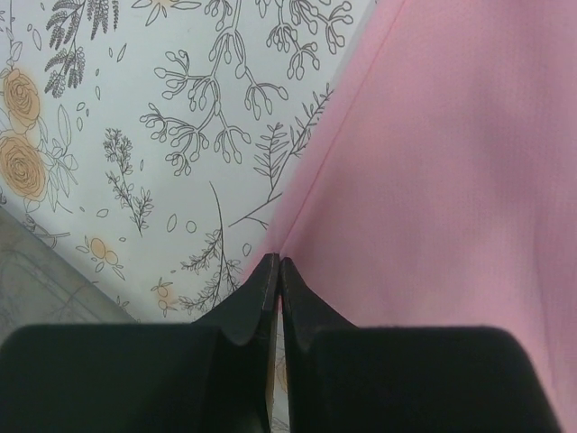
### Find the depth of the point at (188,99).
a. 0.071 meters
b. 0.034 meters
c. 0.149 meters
c

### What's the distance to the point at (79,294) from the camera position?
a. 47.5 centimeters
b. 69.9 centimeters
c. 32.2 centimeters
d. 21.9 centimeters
d

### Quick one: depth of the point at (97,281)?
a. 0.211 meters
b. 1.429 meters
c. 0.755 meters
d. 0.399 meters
a

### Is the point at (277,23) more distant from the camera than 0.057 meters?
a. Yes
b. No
a

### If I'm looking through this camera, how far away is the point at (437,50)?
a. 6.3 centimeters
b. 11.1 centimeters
b

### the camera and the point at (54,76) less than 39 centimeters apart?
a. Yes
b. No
a

